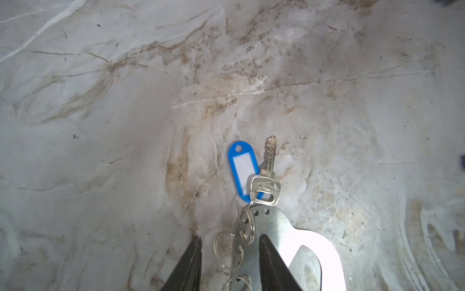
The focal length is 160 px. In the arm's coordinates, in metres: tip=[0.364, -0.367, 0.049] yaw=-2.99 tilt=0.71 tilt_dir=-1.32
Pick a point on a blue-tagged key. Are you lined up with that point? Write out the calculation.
Blue-tagged key: at (241, 155)
Going straight down, the gripper lands at: (231, 233)
Offset right in the image ≈ 0.009 m
Offset up in the image ≈ 0.058 m
Image right, in the arm's axes = (cos(yaw), sin(yaw)) = (cos(-2.99), sin(-2.99)) = (-0.989, -0.151)
Image up, in the arm's axes = (-sin(yaw), cos(yaw)) = (0.151, -0.989)
Move = offset right × image right + offset up × image up = 0.009 × (-0.989, -0.151) + 0.058 × (0.151, -0.989) = (0.000, -0.059) m
Target = tip + move = (0.364, -0.367) + (0.000, -0.059) = (0.364, -0.426) m
Distance to move = √(0.000² + (-0.059)²) = 0.059 m
Lined up (within 0.02 m)? 0.059 ≥ 0.02, so no
